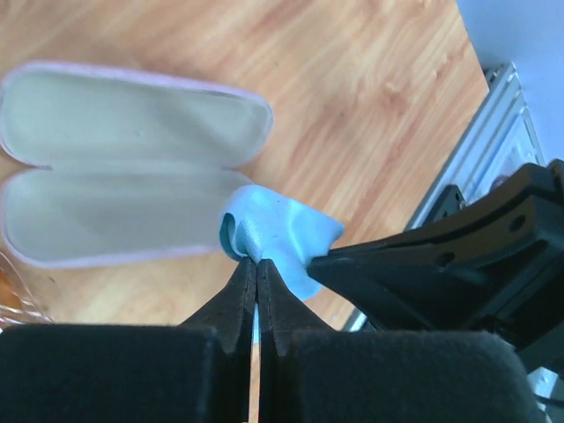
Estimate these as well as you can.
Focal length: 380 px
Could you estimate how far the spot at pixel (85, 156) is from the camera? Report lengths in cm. approx. 22.5 centimeters
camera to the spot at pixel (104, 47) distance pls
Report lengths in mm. approx. 226 millimeters
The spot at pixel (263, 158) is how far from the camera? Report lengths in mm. approx. 306 millimeters
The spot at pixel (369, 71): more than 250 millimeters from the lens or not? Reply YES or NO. YES
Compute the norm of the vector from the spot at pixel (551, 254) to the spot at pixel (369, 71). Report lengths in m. approx. 0.273 meters
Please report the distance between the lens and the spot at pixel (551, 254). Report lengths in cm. approx. 14.1 centimeters
